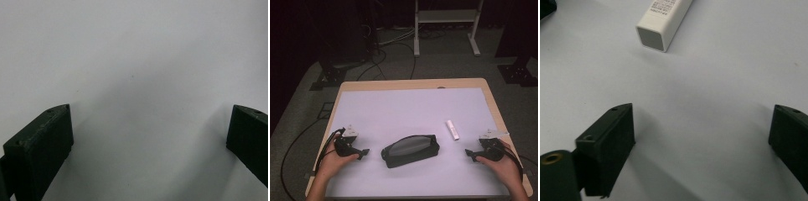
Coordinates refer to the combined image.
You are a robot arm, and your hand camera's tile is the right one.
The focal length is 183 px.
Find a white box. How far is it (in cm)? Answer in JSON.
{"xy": [663, 21], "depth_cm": 11.4}
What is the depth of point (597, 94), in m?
0.115
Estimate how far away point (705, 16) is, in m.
0.143
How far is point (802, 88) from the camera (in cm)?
11.5
